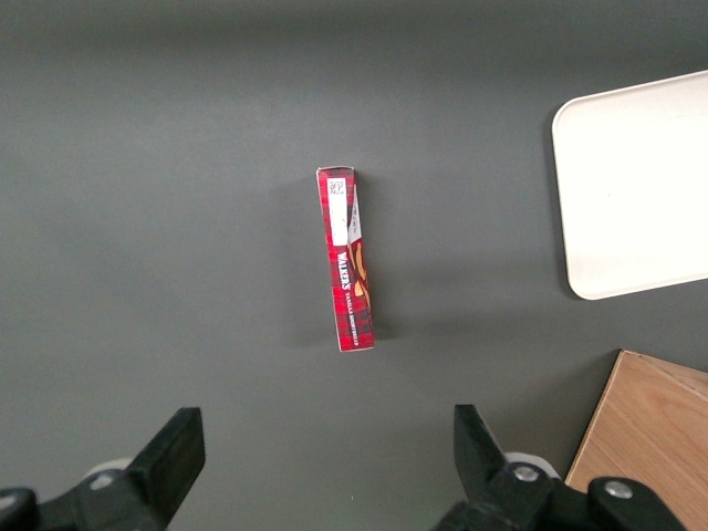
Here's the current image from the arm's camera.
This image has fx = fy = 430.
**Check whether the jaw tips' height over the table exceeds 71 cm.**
no

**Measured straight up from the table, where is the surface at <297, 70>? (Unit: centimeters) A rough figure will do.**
0

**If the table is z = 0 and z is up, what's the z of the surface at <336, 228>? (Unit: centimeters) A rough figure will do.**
11

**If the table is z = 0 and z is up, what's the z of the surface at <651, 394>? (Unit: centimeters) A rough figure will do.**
8

